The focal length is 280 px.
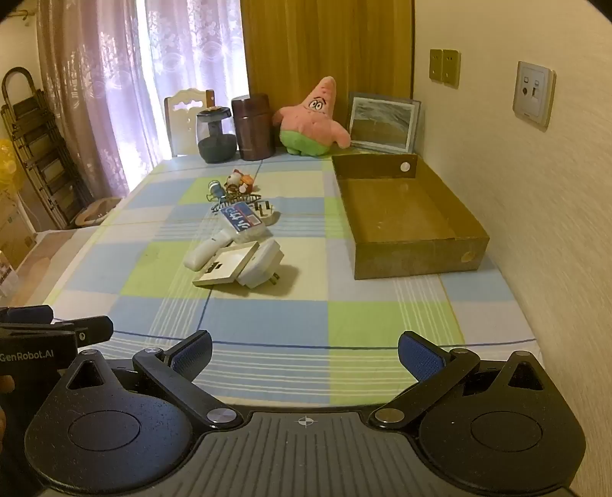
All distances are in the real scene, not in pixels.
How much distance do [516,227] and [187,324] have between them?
50.9 centimetres

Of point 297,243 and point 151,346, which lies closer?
point 151,346

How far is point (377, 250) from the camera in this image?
14.85 inches

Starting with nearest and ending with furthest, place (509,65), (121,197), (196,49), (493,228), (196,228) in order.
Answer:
1. (509,65)
2. (493,228)
3. (196,228)
4. (196,49)
5. (121,197)

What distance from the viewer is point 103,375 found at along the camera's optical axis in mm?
61

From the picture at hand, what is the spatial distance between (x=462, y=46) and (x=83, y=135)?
233.7 centimetres

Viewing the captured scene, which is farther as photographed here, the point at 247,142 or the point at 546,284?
the point at 247,142

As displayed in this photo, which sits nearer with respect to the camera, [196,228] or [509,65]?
[509,65]

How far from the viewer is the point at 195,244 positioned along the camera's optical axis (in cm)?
50.7

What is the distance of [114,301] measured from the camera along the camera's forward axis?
404mm

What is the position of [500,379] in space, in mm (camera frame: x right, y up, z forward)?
(56, -33, 63)

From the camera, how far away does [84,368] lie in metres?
0.064

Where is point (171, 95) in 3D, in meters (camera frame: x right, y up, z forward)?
(-0.819, 1.048, 1.417)

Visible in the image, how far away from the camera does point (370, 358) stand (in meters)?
0.315

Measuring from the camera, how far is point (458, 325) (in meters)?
0.333

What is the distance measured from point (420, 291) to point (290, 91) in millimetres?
701

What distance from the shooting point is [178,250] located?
1.627 feet

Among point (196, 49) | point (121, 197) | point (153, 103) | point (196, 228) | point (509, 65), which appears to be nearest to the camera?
point (509, 65)

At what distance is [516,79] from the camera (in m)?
0.270

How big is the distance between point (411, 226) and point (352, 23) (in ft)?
2.074

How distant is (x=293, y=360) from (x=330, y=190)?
0.416m

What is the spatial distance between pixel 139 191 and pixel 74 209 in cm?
180.4

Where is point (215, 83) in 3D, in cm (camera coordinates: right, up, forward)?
(-53.3, 108.7, 141.3)
